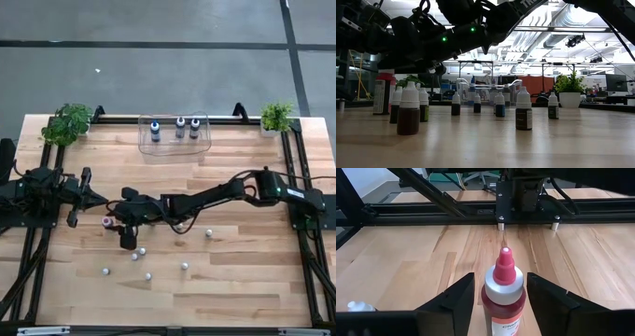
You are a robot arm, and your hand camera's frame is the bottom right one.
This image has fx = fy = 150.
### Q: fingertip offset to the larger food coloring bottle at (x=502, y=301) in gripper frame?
Travel 0.001 m to the left, 0.011 m down and 0.011 m back.

